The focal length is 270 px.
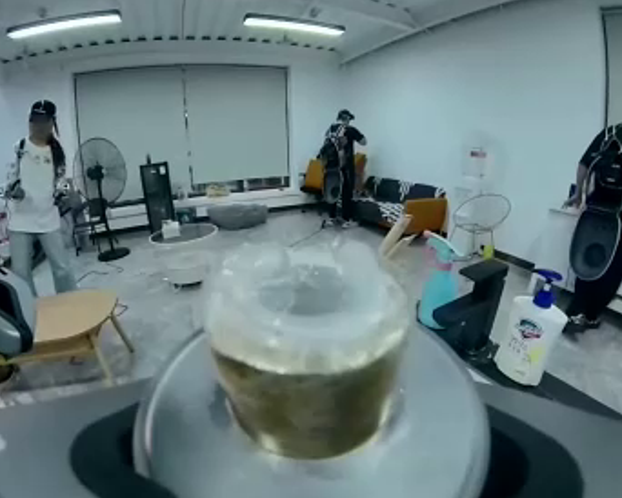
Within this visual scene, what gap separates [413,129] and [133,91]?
437.1 centimetres

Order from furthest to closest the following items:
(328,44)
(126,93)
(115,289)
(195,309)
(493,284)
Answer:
1. (328,44)
2. (126,93)
3. (115,289)
4. (195,309)
5. (493,284)

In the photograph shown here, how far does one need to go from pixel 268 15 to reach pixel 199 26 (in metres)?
1.47

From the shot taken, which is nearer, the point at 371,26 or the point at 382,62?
the point at 371,26

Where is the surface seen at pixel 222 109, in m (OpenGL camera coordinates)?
(-1.523, 2.375, -4.300)

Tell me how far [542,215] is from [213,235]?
3184mm

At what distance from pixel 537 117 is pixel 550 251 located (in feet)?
4.51

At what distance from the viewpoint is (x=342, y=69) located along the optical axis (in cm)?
468.7

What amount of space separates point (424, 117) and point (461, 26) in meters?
1.25

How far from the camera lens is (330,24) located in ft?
8.80

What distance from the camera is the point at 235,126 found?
4.49 metres

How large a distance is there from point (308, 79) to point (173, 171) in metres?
2.92

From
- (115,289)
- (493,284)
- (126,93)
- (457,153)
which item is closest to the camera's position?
(493,284)

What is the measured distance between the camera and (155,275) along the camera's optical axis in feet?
8.63

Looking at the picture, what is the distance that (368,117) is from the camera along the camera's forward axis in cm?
434.2

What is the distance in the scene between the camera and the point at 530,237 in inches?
92.92

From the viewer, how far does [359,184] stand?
15.447 feet

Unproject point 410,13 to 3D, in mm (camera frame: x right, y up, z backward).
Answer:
(1250, 3036, -2746)

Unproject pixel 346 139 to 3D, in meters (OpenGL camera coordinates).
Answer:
(0.482, 1.519, -3.603)

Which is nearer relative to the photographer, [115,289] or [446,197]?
[115,289]

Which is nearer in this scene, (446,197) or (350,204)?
(446,197)

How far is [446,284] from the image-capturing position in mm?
530

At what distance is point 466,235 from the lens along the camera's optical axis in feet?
8.63
